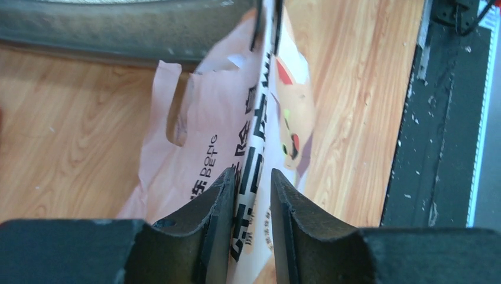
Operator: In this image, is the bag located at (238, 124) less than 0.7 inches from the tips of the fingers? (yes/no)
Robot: No
